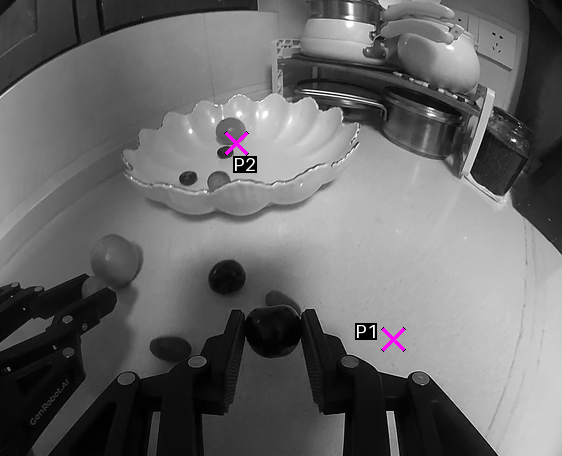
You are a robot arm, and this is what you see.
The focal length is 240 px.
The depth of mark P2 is 35.2 cm.
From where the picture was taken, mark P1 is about 15.2 cm away.
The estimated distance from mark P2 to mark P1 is 32.9 cm.
